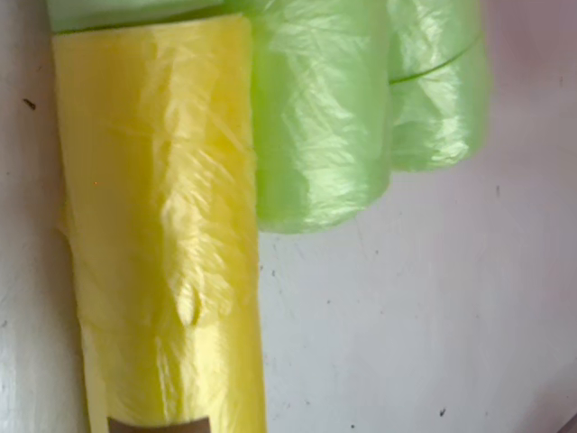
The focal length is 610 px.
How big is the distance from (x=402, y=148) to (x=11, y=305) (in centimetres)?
14.0

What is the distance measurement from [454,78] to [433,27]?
1.8 centimetres

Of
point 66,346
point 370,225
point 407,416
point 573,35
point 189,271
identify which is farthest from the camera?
point 573,35

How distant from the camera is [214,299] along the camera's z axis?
135 millimetres

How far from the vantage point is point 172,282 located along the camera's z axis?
0.421 feet

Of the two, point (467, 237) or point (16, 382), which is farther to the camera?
point (467, 237)

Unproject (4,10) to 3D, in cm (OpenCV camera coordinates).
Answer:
(-6.2, -4.4, 12.3)

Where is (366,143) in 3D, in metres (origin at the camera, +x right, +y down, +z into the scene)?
(0.018, -0.018, 0.171)

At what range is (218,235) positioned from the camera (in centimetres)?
13.3

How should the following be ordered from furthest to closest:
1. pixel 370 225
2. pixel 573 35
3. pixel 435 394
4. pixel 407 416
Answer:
pixel 573 35 > pixel 435 394 > pixel 407 416 > pixel 370 225

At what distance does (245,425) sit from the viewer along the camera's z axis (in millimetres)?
150

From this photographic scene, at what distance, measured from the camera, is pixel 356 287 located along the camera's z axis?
28.2 cm

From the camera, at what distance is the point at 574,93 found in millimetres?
521

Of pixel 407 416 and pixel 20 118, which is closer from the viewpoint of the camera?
pixel 20 118

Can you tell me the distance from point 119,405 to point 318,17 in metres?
0.10

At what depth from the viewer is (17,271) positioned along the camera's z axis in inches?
5.31

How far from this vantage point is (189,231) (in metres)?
0.13

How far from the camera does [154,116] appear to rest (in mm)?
118

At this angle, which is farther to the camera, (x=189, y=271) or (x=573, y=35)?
(x=573, y=35)

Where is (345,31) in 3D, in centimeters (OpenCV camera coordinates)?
(1.2, -4.2, 15.6)

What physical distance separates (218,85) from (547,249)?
42.3 cm

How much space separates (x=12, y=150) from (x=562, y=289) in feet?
1.60

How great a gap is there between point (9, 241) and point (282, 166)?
7.1 centimetres
